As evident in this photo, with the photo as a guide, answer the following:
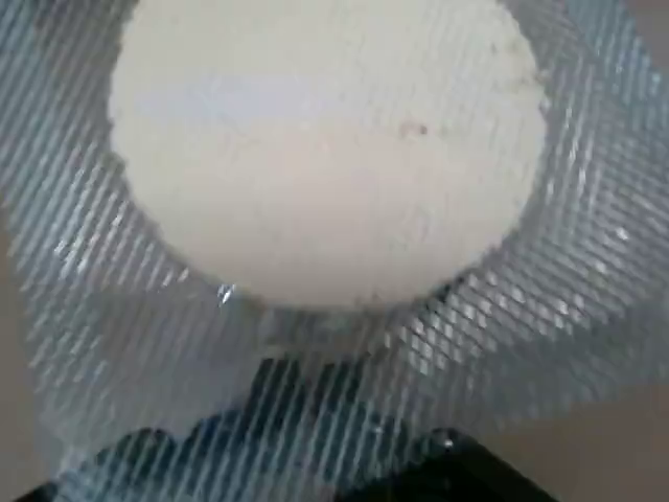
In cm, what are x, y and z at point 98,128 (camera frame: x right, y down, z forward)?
(-4.3, -2.3, 7.3)

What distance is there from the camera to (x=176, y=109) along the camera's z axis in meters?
0.07

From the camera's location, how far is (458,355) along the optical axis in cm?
8.3

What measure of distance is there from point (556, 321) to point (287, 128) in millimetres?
66

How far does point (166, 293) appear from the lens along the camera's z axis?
75 mm

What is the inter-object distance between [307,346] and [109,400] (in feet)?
0.13

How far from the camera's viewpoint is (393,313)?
82 millimetres

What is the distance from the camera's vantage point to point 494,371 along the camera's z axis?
83mm

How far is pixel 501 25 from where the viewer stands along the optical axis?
81 millimetres

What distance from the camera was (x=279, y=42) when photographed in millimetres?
77

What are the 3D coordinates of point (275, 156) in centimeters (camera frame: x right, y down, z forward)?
(-1.1, -1.8, 7.3)

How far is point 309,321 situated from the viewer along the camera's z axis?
0.08 m

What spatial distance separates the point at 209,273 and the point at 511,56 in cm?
7.1

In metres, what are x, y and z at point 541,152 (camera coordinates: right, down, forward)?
(0.038, -0.019, 0.075)

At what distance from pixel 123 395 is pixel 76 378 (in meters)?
0.01

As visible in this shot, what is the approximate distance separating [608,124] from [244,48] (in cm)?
7.1

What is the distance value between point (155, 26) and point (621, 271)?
9.8 cm

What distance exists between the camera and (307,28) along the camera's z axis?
0.257 feet
